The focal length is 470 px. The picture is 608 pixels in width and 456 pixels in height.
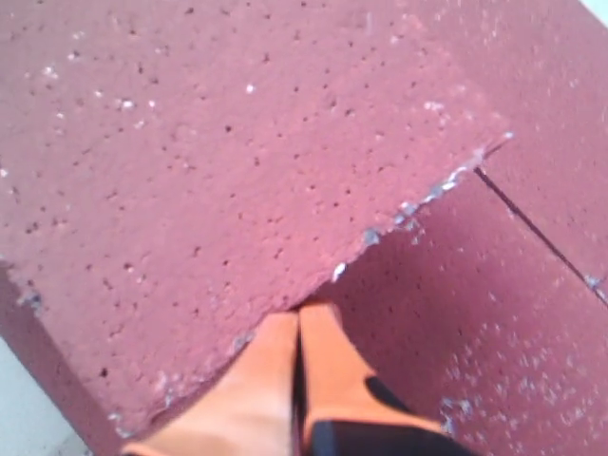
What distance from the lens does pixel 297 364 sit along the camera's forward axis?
0.097 meters

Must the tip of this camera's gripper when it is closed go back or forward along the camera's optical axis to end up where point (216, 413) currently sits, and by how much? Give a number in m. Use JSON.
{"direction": "back", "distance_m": 0.052}

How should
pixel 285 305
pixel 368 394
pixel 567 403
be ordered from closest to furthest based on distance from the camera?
1. pixel 368 394
2. pixel 285 305
3. pixel 567 403

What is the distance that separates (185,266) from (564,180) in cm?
22.6

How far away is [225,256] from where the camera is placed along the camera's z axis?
0.120 metres

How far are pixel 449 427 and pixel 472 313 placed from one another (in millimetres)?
58

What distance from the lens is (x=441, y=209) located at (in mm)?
257

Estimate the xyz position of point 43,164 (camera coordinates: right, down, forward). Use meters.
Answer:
(-0.067, -0.011, 0.122)

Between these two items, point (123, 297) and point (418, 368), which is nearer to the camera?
point (123, 297)

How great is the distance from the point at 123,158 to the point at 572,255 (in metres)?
0.235

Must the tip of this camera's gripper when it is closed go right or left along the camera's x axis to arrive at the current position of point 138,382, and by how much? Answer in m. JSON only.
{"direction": "left", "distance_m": 0.040}

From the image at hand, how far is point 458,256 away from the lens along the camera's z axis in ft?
0.829

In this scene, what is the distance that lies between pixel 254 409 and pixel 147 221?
6.6 cm

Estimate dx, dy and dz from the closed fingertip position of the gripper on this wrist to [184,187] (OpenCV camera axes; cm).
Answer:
(-3.1, -3.7, 0.2)

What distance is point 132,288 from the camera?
0.389 feet

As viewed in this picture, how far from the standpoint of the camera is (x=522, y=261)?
0.253m

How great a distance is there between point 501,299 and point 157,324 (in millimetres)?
194

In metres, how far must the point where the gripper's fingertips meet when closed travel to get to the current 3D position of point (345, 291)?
0.130

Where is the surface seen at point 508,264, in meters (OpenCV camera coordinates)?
(0.110, 0.030, 0.253)

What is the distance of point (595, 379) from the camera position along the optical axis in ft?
0.801

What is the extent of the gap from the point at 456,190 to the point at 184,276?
0.182 m

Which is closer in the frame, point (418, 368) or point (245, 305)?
point (245, 305)

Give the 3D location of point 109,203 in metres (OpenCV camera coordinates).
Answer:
(-0.050, -0.001, 0.121)

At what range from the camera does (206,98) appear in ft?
0.416

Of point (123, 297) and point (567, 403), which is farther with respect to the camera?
point (567, 403)

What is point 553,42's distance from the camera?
27.2 centimetres

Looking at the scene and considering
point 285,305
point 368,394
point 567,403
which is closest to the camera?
point 368,394
